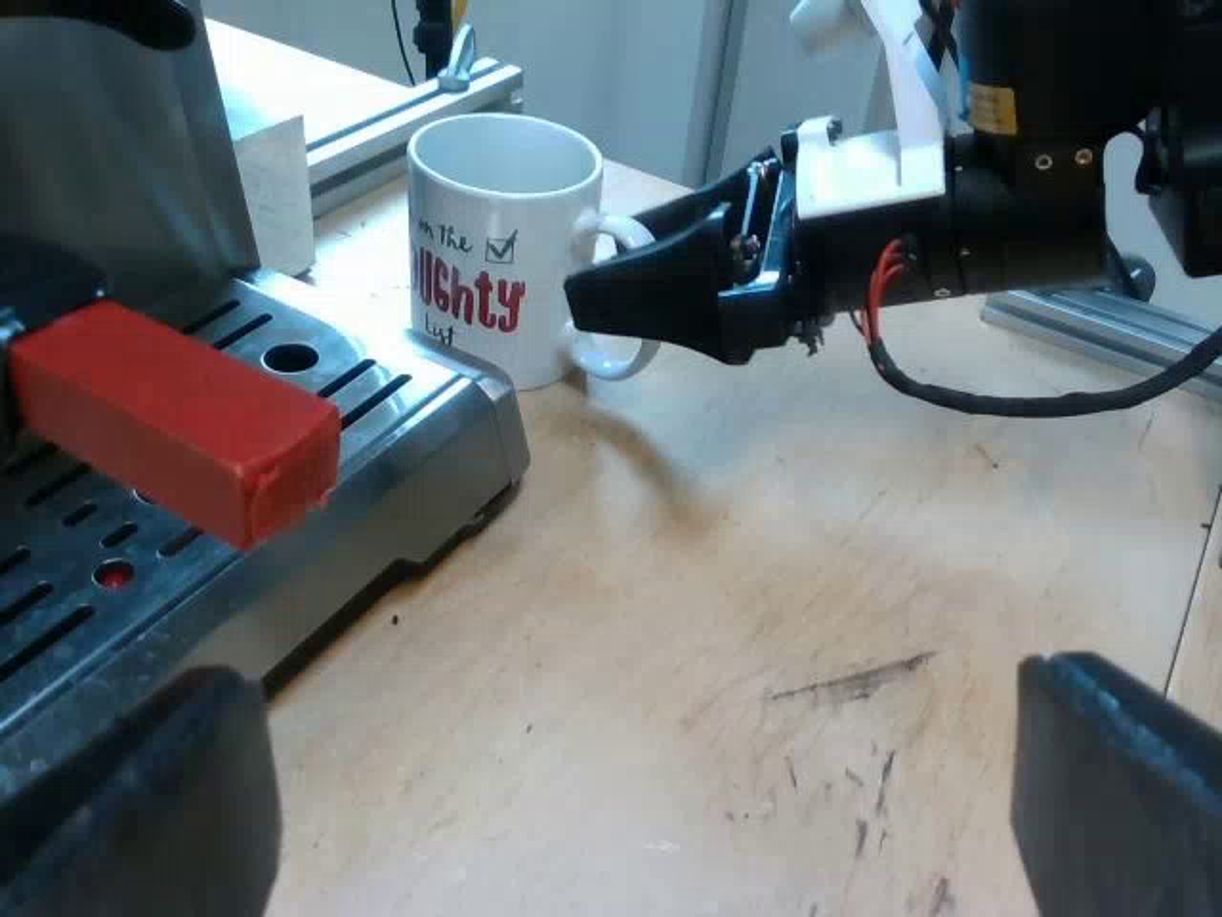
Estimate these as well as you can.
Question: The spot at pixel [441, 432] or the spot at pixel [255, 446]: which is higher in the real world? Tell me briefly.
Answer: The one that's higher is the spot at pixel [255, 446].

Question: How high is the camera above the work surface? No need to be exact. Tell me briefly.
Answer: The camera is 30 cm above the work surface.

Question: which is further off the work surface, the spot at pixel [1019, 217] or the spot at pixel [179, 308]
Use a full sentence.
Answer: Of the spot at pixel [1019, 217] and the spot at pixel [179, 308], the spot at pixel [1019, 217] is higher.

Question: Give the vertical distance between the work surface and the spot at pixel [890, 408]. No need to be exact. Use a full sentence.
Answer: Relative to the work surface, the height of the spot at pixel [890, 408] is 0 cm.

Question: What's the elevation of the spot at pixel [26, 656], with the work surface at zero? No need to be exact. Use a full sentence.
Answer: Relative to the work surface, the height of the spot at pixel [26, 656] is 5 cm.

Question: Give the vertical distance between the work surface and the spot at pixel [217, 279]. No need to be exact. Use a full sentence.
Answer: The spot at pixel [217, 279] is 6 cm above the work surface.

